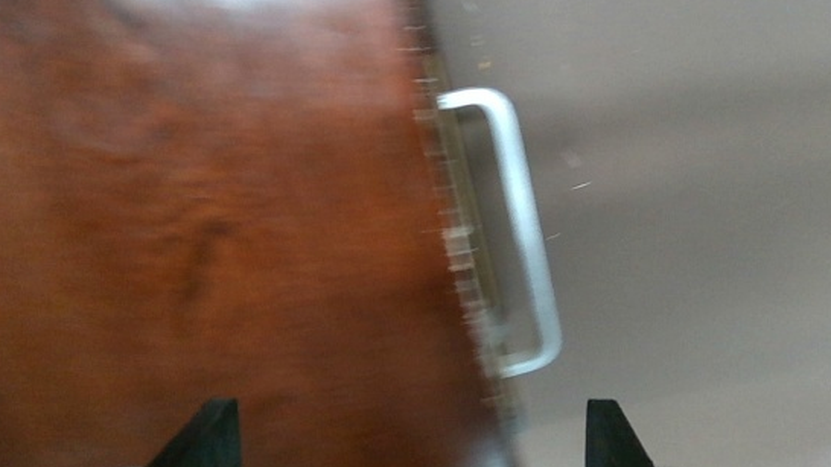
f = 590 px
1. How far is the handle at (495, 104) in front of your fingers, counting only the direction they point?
About 6.1 in
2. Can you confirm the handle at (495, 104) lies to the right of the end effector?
Yes
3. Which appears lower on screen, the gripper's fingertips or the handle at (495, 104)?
The gripper's fingertips
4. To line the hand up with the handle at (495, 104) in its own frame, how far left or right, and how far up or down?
1.3 in right; 3.7 in up
